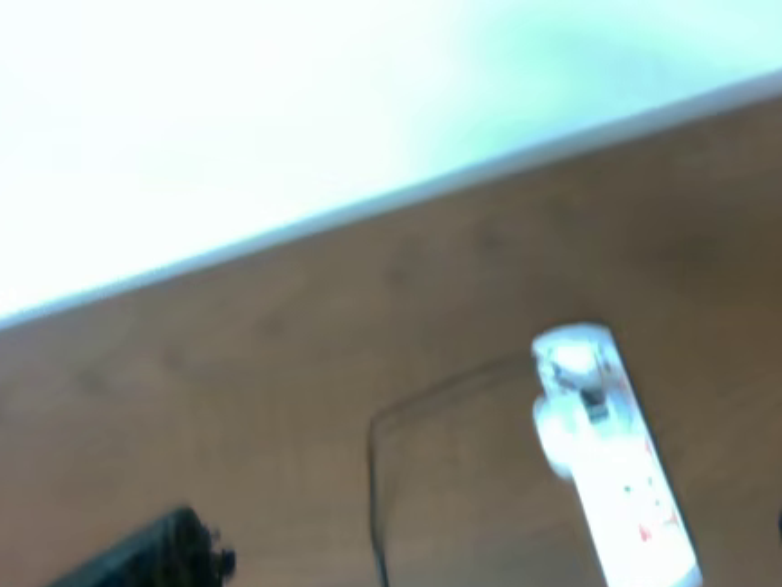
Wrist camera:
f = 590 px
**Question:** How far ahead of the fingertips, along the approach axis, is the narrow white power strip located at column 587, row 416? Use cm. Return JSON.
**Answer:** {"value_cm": 29.2}

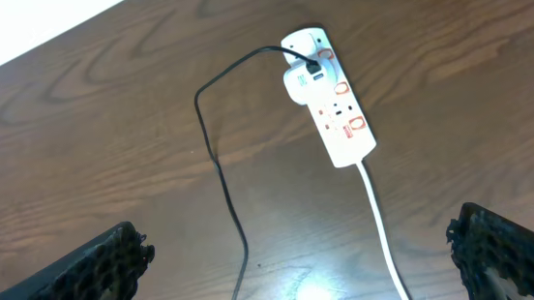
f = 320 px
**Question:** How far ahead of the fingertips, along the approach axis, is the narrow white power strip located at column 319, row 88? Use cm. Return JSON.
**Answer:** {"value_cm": 32.8}

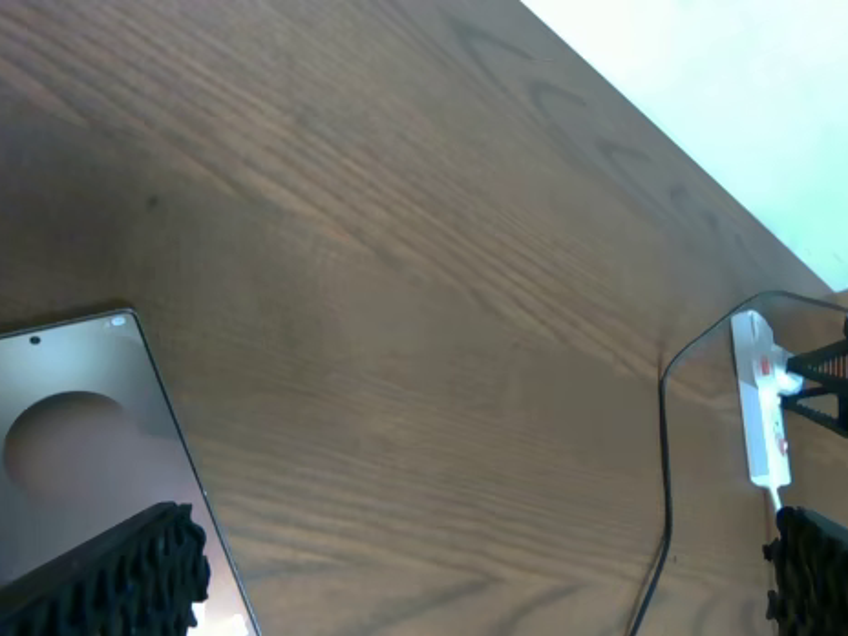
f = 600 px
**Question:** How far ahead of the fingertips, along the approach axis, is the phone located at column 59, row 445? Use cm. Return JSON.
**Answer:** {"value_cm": 12.2}

